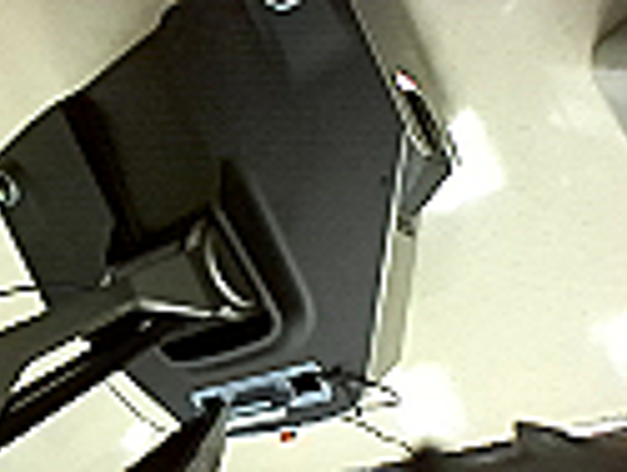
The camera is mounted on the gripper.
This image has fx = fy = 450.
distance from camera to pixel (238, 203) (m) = 0.537
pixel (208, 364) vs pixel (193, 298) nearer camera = pixel (193, 298)
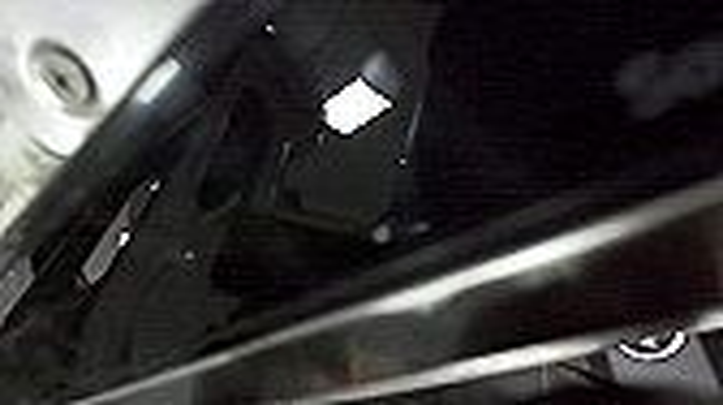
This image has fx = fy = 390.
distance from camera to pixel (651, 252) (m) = 0.071
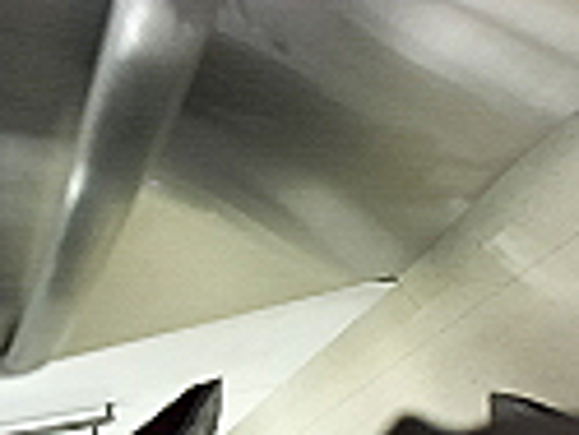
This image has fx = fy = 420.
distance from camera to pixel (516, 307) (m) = 0.770
